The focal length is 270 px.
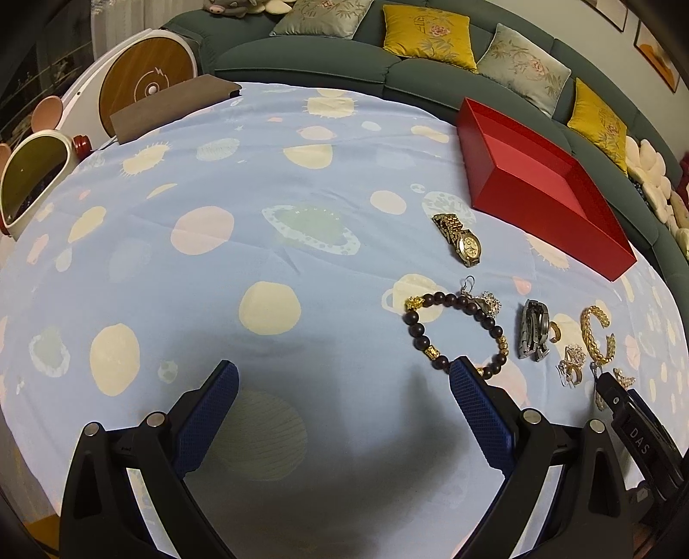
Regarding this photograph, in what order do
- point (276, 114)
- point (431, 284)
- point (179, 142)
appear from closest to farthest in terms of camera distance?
point (431, 284), point (179, 142), point (276, 114)

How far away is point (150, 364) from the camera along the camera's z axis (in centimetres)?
11.5

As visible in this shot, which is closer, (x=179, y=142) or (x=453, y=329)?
(x=453, y=329)

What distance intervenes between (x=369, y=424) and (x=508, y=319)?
12.0 centimetres

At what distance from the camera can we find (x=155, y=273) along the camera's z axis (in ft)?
0.472

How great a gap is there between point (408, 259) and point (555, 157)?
15.87 inches

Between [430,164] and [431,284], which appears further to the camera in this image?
[430,164]

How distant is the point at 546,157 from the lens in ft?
1.044

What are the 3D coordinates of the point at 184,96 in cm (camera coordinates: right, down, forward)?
(-25.4, -30.5, 28.0)

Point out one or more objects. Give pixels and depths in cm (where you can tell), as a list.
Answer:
- gold watch (461, 241): 17.8 cm
- brown flat case (172, 108): 26.1 cm
- dark bead bracelet (457, 331)

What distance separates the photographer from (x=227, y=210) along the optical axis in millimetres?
178

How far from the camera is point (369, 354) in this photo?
0.454ft

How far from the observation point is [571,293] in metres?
0.185

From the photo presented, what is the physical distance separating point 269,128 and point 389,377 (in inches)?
10.86

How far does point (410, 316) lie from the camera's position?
0.490ft

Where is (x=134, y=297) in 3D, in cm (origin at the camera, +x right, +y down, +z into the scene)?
(-13.7, 0.5, 13.3)

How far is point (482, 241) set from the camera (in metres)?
0.198

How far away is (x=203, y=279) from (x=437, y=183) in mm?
216
